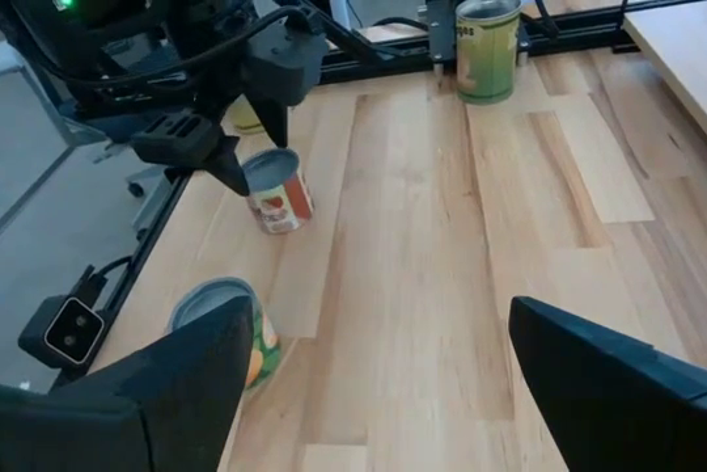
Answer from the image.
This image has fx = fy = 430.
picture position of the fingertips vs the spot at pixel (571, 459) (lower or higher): higher
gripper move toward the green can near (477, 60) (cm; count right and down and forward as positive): +13.4, -7.5, +41.5
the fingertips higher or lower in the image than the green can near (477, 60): lower
